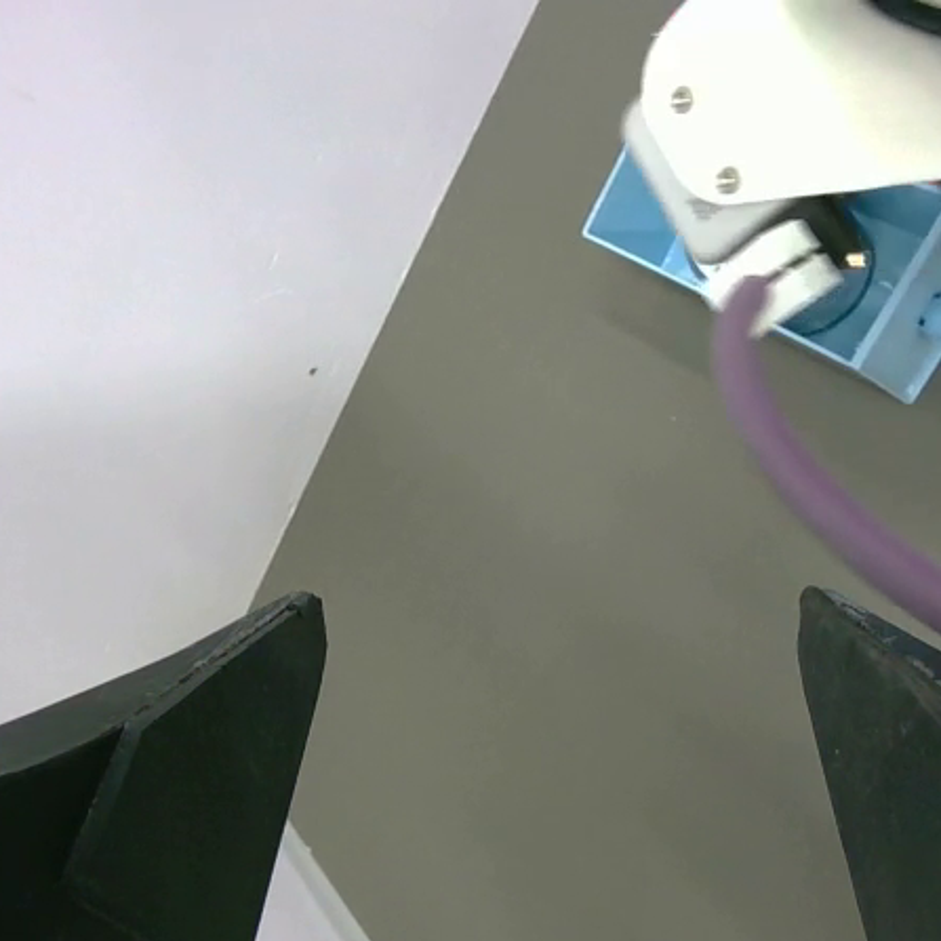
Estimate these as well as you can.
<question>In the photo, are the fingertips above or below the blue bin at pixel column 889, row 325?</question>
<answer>below</answer>
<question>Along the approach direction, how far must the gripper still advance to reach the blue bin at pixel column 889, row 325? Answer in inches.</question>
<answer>7</answer>
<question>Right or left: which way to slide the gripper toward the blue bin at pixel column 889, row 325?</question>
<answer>right</answer>
